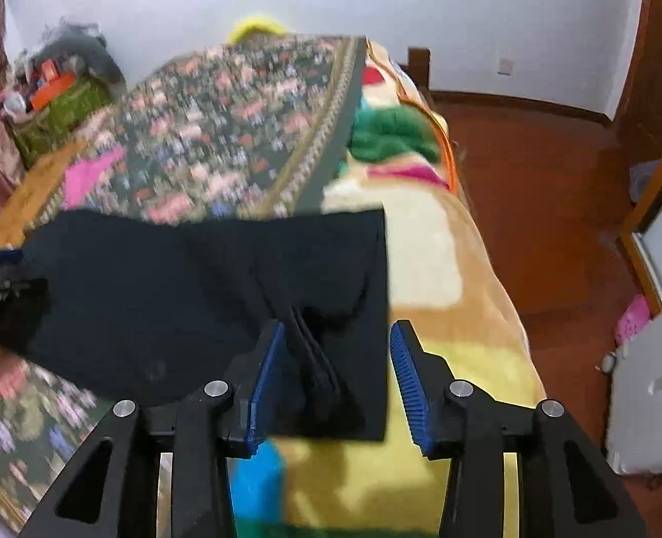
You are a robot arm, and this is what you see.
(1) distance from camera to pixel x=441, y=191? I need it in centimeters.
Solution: 27.3
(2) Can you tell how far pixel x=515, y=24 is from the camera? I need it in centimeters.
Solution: 100.6
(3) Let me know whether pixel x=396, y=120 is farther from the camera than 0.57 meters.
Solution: no
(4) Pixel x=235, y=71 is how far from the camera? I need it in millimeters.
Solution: 618
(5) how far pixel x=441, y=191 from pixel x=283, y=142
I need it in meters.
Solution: 0.227
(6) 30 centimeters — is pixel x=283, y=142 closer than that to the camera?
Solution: no
